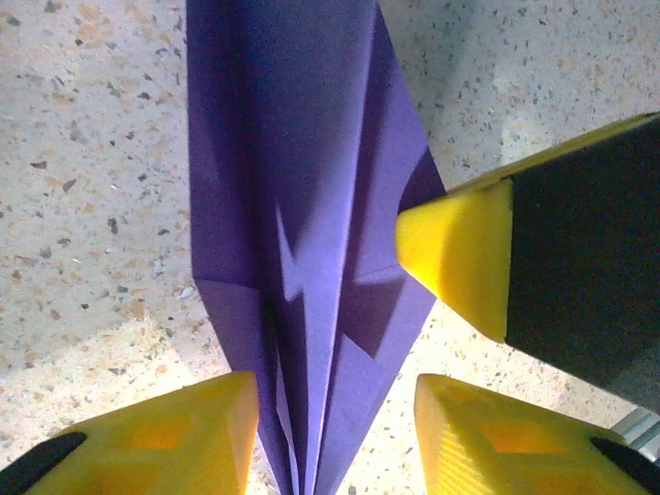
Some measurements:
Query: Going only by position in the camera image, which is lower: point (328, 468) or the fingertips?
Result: point (328, 468)
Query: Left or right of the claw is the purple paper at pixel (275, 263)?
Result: left
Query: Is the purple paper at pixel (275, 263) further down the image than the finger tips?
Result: no
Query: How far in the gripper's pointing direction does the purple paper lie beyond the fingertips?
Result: 3.6 cm
